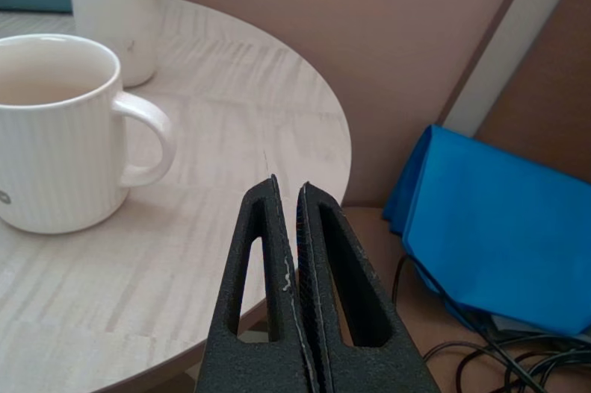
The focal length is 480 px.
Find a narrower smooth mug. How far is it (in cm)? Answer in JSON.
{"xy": [49, 145], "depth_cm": 24.8}
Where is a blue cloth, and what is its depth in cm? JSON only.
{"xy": [504, 225], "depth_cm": 62.3}
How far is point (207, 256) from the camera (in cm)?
30.3
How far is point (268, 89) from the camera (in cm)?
45.7
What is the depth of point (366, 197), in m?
0.875
